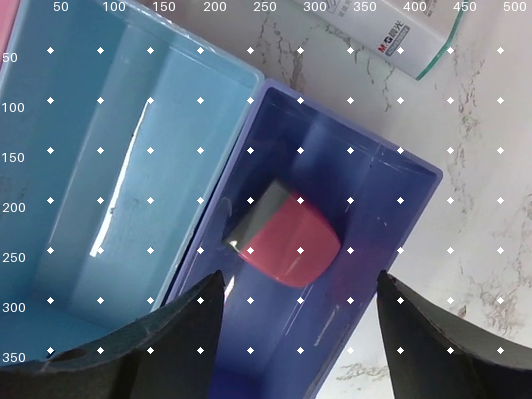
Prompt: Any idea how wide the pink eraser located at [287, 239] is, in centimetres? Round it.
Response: 5cm

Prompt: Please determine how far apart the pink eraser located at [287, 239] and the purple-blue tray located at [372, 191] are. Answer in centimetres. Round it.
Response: 5cm

